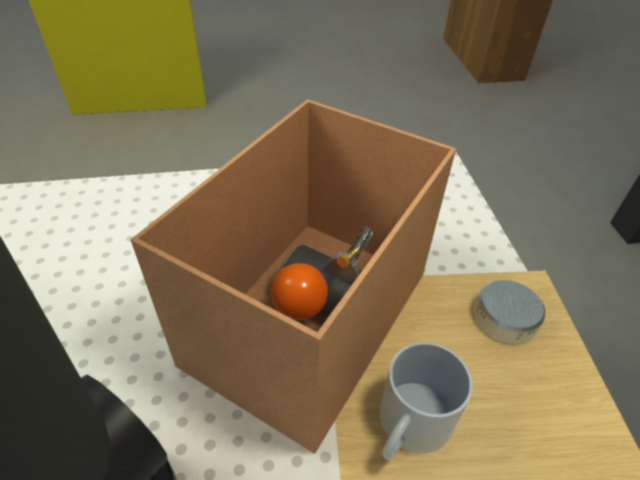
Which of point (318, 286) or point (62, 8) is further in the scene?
point (62, 8)

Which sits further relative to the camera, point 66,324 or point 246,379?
point 66,324

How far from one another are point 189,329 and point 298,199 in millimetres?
276

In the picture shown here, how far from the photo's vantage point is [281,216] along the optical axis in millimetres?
679

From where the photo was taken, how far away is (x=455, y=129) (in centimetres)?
222.3

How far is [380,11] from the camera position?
3.208 meters

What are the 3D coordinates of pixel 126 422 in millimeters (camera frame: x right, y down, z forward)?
(-153, 144, 385)

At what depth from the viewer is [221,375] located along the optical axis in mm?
530

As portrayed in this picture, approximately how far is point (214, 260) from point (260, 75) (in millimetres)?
2169

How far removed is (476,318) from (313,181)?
0.960 ft

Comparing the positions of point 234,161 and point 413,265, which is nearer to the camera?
point 234,161

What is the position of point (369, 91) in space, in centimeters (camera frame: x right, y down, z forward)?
(24.8, -74.5, 245.2)

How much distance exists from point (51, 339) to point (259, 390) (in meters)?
0.269

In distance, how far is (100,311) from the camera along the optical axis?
2.139 feet

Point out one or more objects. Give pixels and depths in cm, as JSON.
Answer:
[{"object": "bolt", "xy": [353, 265], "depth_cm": 57.4}, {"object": "can", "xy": [509, 311], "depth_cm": 62.4}]

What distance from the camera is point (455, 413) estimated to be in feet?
1.544

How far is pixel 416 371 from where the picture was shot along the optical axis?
1.852ft

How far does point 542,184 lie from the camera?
195.2 cm
